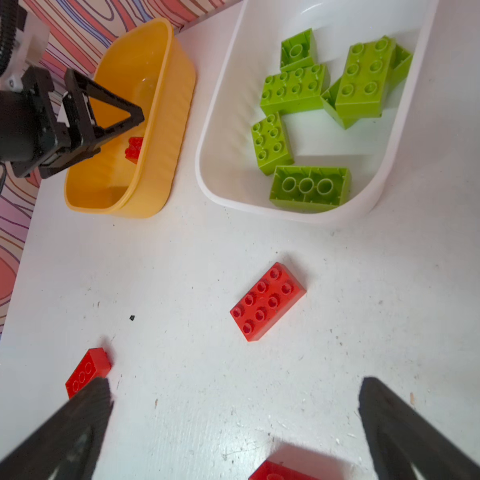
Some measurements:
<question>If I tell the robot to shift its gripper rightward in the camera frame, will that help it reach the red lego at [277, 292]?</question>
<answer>Yes</answer>
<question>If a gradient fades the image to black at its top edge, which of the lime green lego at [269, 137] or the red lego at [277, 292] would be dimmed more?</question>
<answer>The lime green lego</answer>
